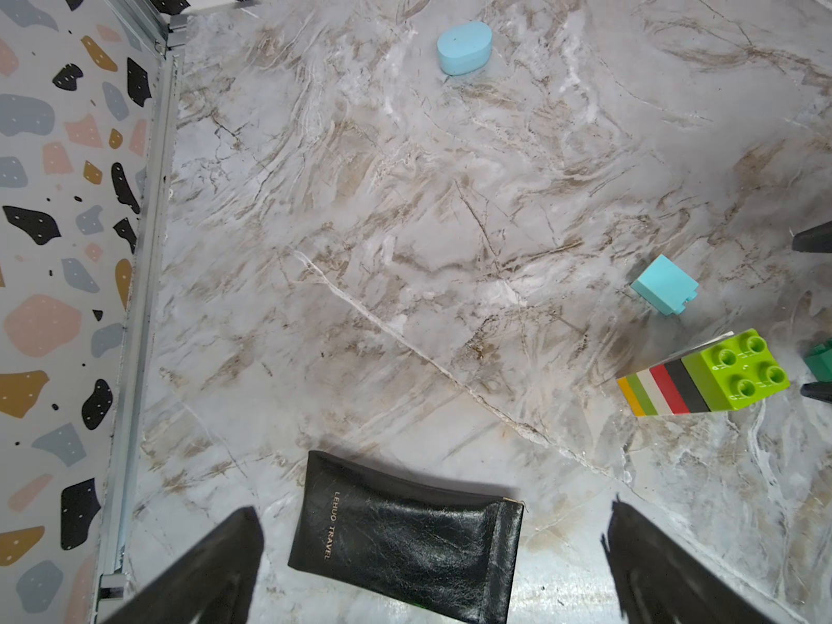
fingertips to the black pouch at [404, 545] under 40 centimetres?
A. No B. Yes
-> B
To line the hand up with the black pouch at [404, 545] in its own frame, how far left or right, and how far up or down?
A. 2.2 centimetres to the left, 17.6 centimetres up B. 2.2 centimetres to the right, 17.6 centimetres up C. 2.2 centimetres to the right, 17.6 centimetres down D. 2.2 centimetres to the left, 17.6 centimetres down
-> D
